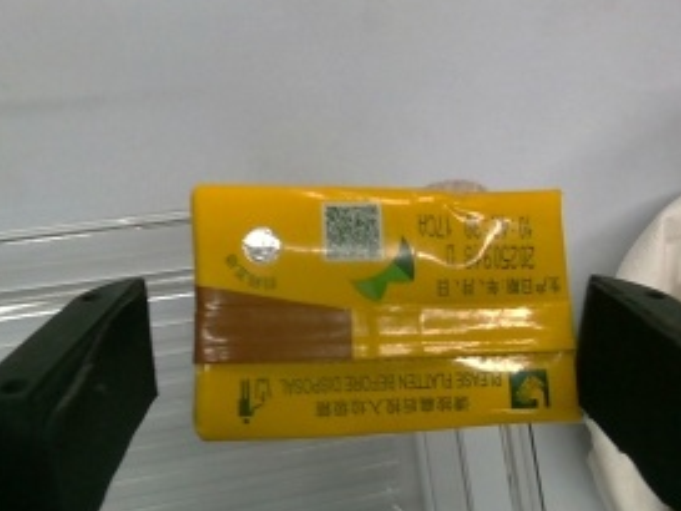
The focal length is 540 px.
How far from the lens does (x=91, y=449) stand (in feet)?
0.232

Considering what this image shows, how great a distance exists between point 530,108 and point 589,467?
145 millimetres

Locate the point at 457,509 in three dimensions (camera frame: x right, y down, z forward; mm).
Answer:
(44, 96, 203)

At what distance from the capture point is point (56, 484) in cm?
6.1

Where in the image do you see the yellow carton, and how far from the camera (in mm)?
(382, 310), 89 mm

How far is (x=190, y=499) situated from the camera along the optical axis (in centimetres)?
18.1

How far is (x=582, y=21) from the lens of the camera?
0.792ft

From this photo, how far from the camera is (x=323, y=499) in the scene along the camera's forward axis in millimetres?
191

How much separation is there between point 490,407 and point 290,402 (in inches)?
1.31

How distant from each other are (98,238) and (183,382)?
0.191 feet

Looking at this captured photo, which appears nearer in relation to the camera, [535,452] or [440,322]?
[440,322]

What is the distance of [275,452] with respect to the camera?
0.619 feet

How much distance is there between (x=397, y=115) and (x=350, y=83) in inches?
0.88

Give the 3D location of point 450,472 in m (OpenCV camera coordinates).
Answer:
(0.041, 0.082, 0.203)

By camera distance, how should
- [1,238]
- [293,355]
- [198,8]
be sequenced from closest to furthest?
[293,355] → [1,238] → [198,8]

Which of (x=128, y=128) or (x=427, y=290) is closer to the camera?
(x=427, y=290)

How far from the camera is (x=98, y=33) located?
7.59 inches

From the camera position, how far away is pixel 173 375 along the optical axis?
0.184 m
